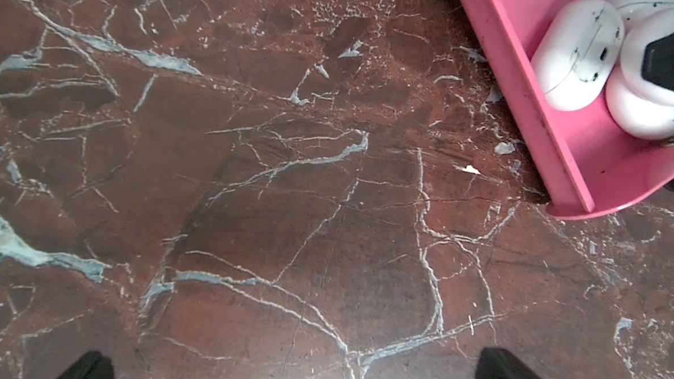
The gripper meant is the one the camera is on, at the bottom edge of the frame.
the white earphone cases at pixel [577, 60] horizontal side vs hand:
Right.
forward TCP travel left to the white earphone cases at pixel [577, 60]:
142 mm.
